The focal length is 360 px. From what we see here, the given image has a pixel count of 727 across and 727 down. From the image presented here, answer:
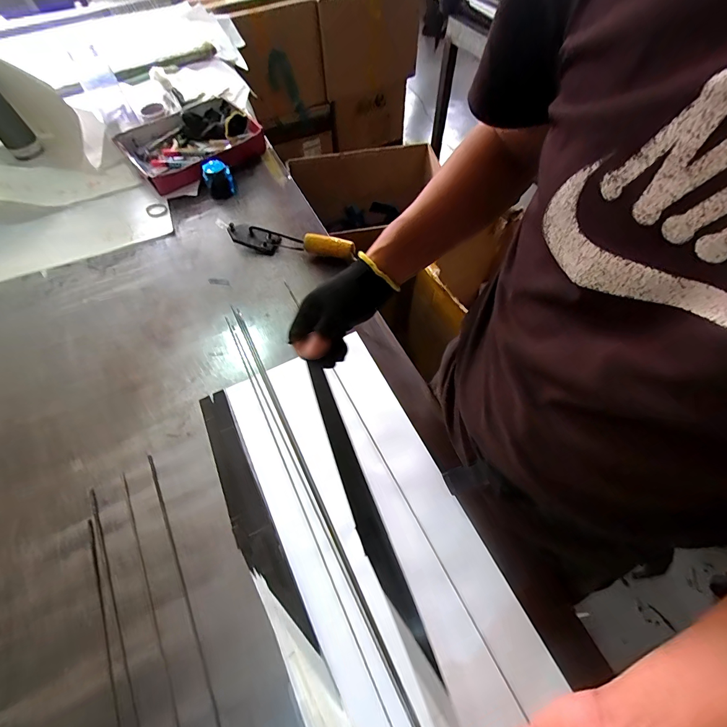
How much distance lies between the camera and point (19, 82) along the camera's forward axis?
0.82 m

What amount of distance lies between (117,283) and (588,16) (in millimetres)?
814

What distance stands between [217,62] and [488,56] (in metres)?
1.35

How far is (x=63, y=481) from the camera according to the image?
1.704 feet

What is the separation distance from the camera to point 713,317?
17.8 centimetres

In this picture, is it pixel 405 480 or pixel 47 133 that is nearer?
pixel 405 480

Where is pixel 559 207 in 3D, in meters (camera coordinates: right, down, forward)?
(0.125, -0.100, 0.230)

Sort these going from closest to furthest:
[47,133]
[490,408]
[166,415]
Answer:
[490,408], [166,415], [47,133]

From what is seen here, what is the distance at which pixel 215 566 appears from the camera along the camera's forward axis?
0.48 metres

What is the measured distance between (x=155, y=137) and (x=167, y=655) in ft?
3.71

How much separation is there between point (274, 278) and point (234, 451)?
35.8cm

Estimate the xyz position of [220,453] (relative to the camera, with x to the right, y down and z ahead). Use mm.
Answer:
(-218, 137, 549)

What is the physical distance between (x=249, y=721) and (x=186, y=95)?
142.2 cm

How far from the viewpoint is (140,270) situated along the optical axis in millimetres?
736

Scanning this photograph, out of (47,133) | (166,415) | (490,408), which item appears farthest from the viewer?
(47,133)

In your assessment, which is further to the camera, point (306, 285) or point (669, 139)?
point (306, 285)

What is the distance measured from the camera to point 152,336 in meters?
0.66

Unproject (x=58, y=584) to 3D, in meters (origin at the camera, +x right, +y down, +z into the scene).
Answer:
(-0.387, 0.280, 0.456)

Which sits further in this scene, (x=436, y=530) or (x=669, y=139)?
(x=436, y=530)

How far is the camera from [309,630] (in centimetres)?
44.0

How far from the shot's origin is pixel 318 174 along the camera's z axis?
4.159 feet

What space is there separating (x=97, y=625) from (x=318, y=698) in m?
0.28

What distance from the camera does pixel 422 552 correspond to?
19.00 inches
